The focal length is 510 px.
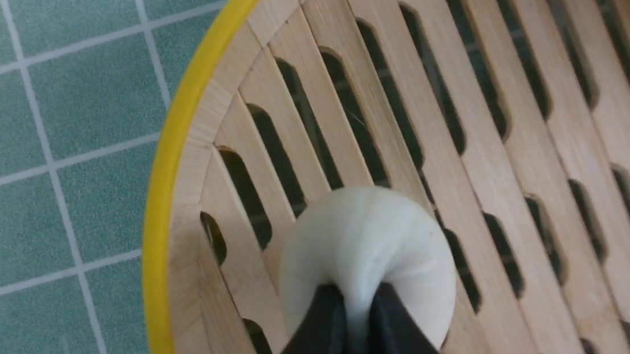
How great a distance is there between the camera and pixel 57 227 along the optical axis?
20.7cm

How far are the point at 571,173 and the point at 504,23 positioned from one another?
0.181 feet

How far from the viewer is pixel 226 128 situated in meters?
0.17

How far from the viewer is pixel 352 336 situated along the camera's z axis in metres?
0.10

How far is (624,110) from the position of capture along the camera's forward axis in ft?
0.56

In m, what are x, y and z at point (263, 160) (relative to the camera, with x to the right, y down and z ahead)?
(-0.017, -0.005, 0.168)

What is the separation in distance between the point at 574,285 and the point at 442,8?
10.3cm

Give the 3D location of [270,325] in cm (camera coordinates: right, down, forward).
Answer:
(-1.4, 4.8, 16.6)

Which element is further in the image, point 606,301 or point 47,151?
point 47,151

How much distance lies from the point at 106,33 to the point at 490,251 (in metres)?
0.17

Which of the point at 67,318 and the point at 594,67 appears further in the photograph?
the point at 67,318

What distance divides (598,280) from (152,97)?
176 mm

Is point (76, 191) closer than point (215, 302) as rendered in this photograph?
No

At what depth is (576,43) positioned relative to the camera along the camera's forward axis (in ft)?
0.56

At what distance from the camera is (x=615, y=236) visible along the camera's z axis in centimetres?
16.9

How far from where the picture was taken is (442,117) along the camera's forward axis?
6.82 inches

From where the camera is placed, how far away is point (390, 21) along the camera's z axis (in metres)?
0.17

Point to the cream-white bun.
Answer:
[362, 239]
